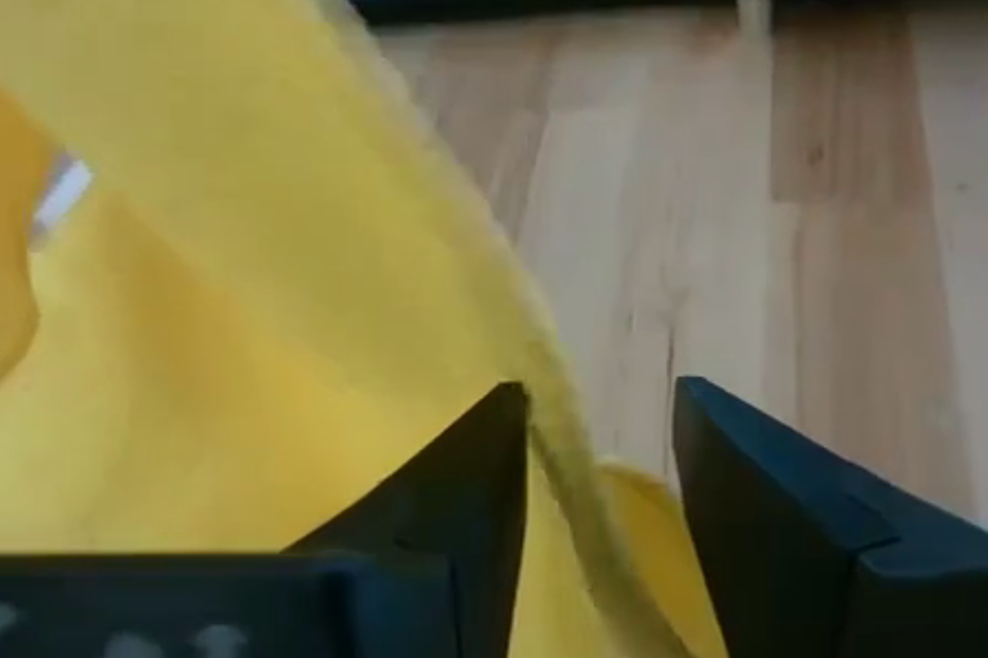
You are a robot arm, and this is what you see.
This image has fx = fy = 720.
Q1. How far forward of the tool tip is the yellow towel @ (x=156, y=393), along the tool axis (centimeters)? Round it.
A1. Looks like 8cm.

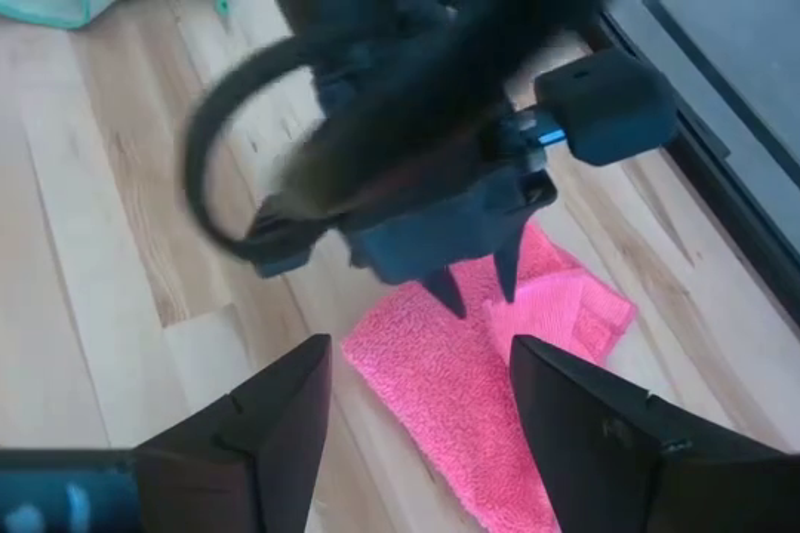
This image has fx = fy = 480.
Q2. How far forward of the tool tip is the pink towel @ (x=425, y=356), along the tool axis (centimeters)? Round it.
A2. Looks like 16cm.

